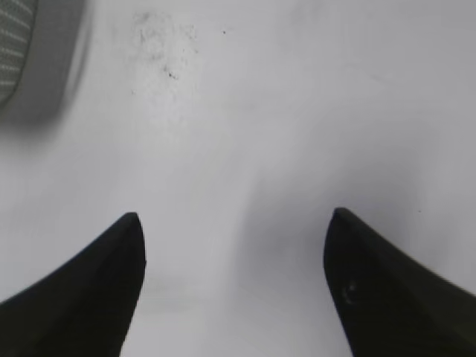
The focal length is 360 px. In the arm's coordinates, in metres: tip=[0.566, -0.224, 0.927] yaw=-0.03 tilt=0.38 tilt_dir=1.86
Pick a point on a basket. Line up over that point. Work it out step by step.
Basket: pixel (14, 45)
Spot straight below the gripper: (256, 187)
Error right in the image ≈ -0.151 m
Error up in the image ≈ 0.094 m
Image right, in the arm's axes = (cos(yaw), sin(yaw)) = (cos(-0.03), sin(-0.03)) = (1.000, -0.030)
Image up, in the arm's axes = (-sin(yaw), cos(yaw)) = (0.030, 1.000)
Move = error right × image right + error up × image up = -0.151 × (1.000, -0.030) + 0.094 × (0.030, 1.000) = (-0.148, 0.099) m
New position = tip + move = (0.566, -0.224) + (-0.148, 0.099) = (0.418, -0.125) m
Distance to move = √((-0.148)² + 0.099²) = 0.178 m
Lined up before the move (within 0.02 m)? 0.178 ≥ 0.02, so no
